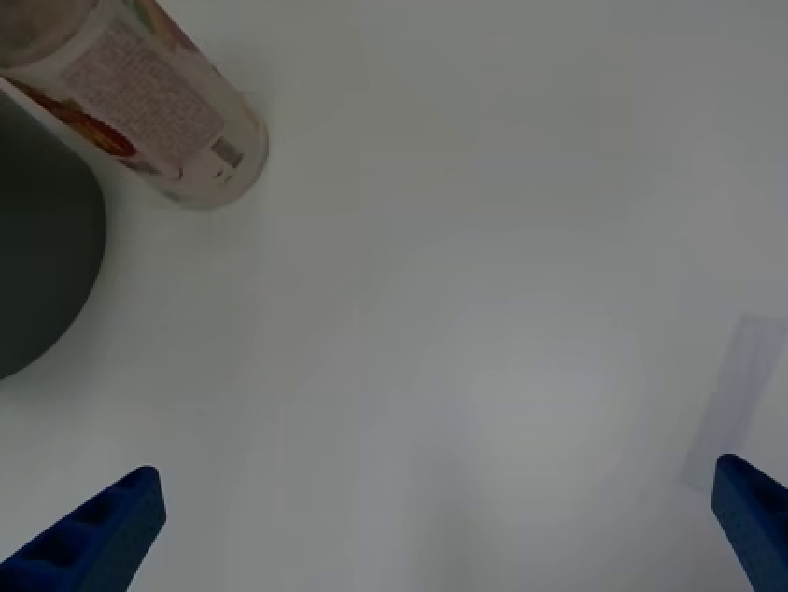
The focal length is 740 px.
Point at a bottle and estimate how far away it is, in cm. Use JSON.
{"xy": [73, 30], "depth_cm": 27.1}
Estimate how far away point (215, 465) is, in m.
0.358
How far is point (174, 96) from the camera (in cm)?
32.7
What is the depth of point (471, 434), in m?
0.333
